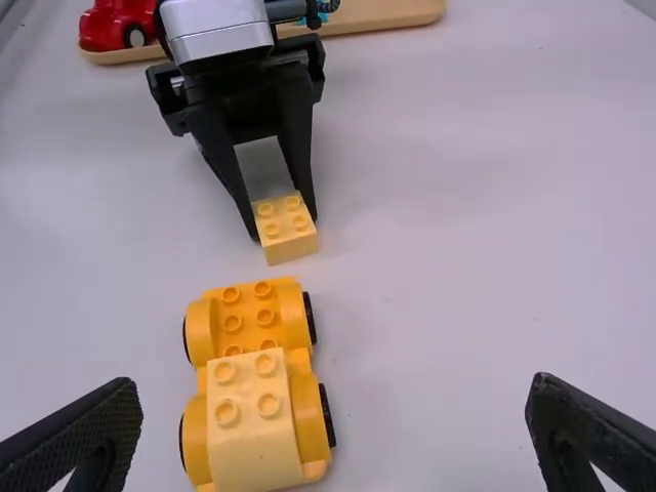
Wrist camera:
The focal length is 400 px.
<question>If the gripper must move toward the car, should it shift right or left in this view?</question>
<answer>Left.</answer>
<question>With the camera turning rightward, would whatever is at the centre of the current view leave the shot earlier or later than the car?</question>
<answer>Later.</answer>
